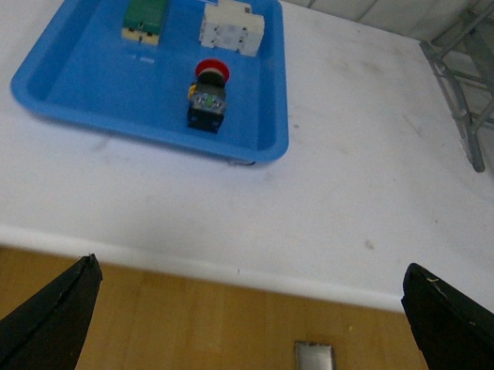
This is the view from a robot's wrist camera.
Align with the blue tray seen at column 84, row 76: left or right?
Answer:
Left.
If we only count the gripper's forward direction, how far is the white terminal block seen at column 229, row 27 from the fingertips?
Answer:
Around 41.0 cm.
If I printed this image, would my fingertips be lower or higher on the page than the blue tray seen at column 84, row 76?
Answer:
Lower.
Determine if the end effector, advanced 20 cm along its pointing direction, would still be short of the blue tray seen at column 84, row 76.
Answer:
Yes.
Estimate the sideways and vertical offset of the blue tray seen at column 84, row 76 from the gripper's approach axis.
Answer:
Left 14.3 cm, down 3.2 cm.
